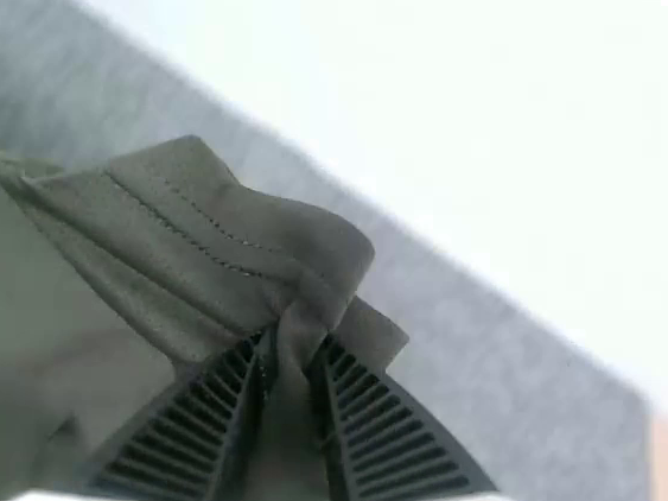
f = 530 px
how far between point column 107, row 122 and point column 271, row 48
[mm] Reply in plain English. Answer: approx 113 millimeters
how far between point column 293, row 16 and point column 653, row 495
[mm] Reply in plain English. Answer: approx 477 millimeters
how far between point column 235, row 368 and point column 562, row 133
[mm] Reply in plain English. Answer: approx 304 millimeters
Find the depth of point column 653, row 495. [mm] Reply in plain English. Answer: Around 455 millimeters.
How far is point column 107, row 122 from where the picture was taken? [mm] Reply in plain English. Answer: I'd estimate 302 millimeters.
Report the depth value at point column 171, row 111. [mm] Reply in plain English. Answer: The depth is 329 millimeters.
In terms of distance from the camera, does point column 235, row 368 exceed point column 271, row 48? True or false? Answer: False.
